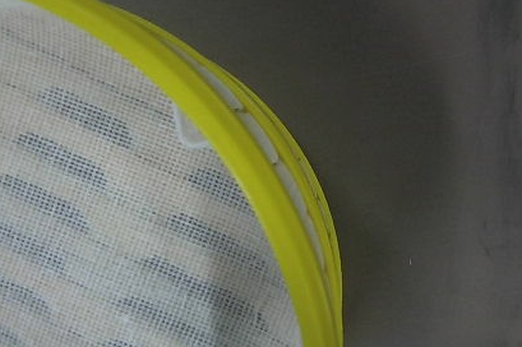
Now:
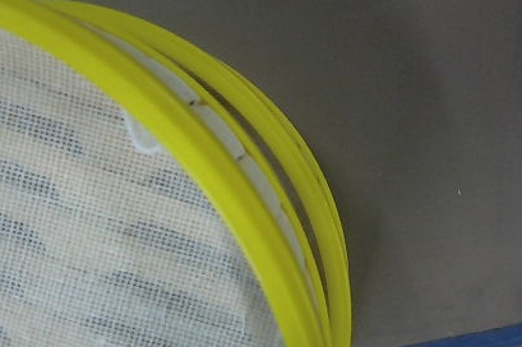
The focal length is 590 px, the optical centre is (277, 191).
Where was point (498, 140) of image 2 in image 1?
[451, 215]
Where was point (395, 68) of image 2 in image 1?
[354, 136]
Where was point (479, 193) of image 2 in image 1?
[429, 265]
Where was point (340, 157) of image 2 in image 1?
hidden
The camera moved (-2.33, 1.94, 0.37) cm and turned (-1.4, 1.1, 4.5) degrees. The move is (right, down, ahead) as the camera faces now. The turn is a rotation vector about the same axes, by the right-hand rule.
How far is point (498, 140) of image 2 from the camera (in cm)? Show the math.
In image 1: (451, 215)
Lens distortion: small
With the camera's turn undone = (451, 215) rotated by (1.4, -1.1, -4.5) degrees = (439, 187)
Parallax in x = 439 - 498 = -59 px
Pixels from centre = 439 - 277 = 162 px
Depth = (focal length * move right - pixels from centre * move ahead) / parallax = (590 * (-2.33) - 162 * 0.37) / (-59) = (-1374.7 - 59.94) / (-59) = -1434.64 / (-59) = 24.3 cm
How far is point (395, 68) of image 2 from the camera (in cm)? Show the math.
In image 1: (354, 136)
Lens distortion: small
With the camera's turn undone = (354, 136) rotated by (1.4, -1.1, -4.5) degrees = (338, 116)
Parallax in x = 338 - 395 = -57 px
Pixels from centre = 338 - 277 = 61 px
Depth = (focal length * move right - pixels from centre * move ahead) / parallax = (590 * (-2.33) - 61 * 0.37) / (-57) = (-1374.7 - 22.57) / (-57) = -1397.27 / (-57) = 24.5 cm
